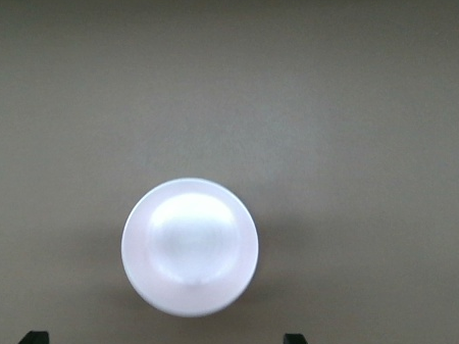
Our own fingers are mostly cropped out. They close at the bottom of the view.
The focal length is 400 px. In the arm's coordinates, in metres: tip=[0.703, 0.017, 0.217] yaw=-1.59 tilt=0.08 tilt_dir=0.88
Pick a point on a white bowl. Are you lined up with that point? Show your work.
White bowl: pixel (191, 237)
Spot straight below the gripper: (197, 246)
Error right in the image ≈ -0.006 m
Error up in the image ≈ 0.009 m
Image right, in the arm's axes = (cos(yaw), sin(yaw)) = (cos(-1.59), sin(-1.59)) = (-0.019, -1.000)
Image up, in the arm's axes = (-sin(yaw), cos(yaw)) = (1.000, -0.019)
Move = error right * image right + error up * image up = -0.006 * (-0.019, -1.000) + 0.009 * (1.000, -0.019) = (0.009, 0.006) m
Goal = tip + move = (0.703, 0.017) + (0.009, 0.006) = (0.712, 0.023) m
Length of the move = sqrt(0.009^2 + 0.006^2) = 0.011 m
Lined up (within 0.02 m)? 0.011 < 0.02, so yes
